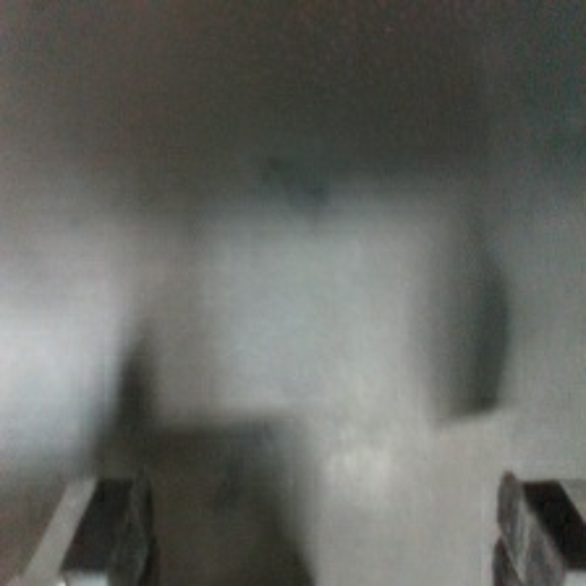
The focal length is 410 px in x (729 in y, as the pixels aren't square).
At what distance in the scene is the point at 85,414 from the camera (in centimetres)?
8.6

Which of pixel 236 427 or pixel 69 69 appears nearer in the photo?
pixel 69 69

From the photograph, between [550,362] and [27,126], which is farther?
[550,362]

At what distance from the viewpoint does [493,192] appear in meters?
0.08

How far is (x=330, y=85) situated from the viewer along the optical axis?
0.07m

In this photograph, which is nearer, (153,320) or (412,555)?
(153,320)

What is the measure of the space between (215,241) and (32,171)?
1.26 inches

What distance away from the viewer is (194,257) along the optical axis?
0.08 meters

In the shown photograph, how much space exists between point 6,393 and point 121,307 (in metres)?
0.03

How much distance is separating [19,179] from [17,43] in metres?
0.01

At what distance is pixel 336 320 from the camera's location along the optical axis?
0.276 ft

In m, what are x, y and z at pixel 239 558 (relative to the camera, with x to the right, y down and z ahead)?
(-0.014, 0.036, 0.099)

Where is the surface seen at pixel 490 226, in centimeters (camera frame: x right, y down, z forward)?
(3.8, -0.7, 8.1)

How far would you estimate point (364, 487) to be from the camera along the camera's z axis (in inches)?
3.77

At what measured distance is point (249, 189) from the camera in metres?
0.08

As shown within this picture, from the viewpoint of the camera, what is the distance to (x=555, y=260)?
84 millimetres

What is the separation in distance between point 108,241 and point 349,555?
6.8 cm

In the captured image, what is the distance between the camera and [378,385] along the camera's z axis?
8.9 cm

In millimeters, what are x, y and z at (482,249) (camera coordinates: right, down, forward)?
(37, -4, 83)
